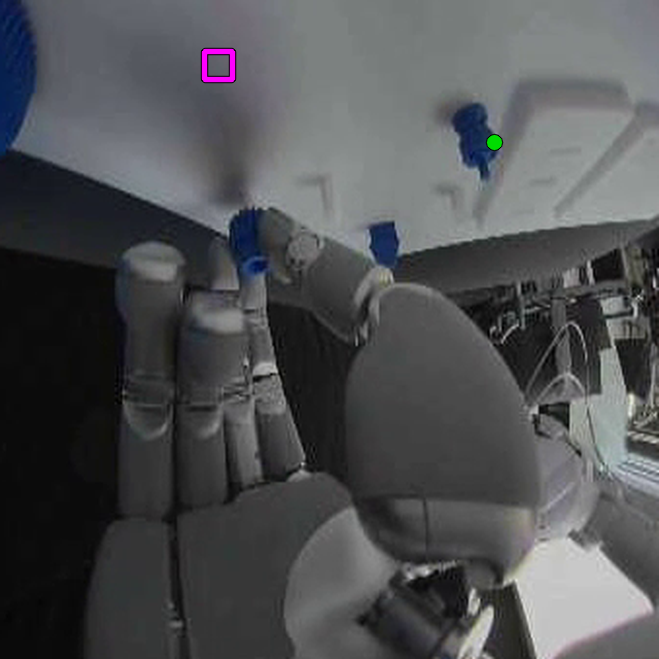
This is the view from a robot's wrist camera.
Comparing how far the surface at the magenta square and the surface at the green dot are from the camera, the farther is the surface at the green dot.
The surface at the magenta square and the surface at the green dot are 9.3 centimeters apart.
